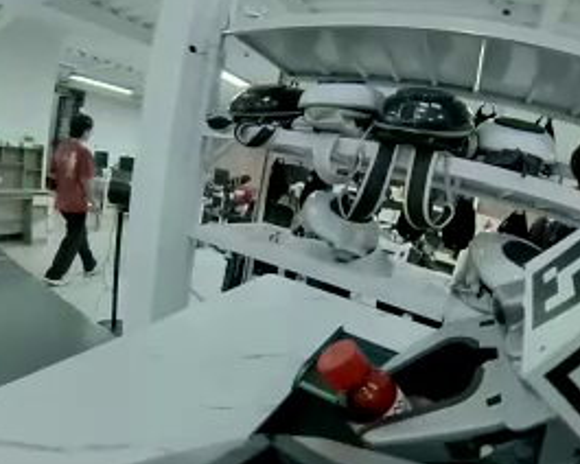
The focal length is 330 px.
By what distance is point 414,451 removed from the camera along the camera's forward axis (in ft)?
0.57

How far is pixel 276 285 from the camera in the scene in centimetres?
77.4

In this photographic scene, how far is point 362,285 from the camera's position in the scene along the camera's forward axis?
41.97 inches

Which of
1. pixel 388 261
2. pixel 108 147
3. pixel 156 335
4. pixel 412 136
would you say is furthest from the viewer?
pixel 108 147

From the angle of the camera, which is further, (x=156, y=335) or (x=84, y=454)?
(x=156, y=335)

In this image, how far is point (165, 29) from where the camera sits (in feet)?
4.03

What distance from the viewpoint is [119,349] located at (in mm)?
403

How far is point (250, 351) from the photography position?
18.51 inches

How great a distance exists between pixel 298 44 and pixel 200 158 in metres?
0.62

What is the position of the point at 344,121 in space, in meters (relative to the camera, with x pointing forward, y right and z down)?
(1.049, 0.176, -0.357)

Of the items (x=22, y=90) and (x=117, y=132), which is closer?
(x=22, y=90)

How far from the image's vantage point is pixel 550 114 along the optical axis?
1221 millimetres

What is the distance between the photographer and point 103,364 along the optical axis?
1.194 ft

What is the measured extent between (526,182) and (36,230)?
5015 millimetres

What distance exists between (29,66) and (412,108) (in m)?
4.79

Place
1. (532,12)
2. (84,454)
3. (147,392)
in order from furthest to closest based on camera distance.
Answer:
(532,12), (147,392), (84,454)

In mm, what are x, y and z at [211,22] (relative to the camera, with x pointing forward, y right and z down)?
(1231, -308, -861)

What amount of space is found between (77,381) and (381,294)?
2.953ft

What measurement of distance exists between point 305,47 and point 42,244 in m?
4.14

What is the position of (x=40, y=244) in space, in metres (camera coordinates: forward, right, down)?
(3.655, -3.234, 0.091)

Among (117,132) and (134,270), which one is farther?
(117,132)

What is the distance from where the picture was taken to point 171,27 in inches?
47.80

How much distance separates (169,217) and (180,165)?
0.727 feet
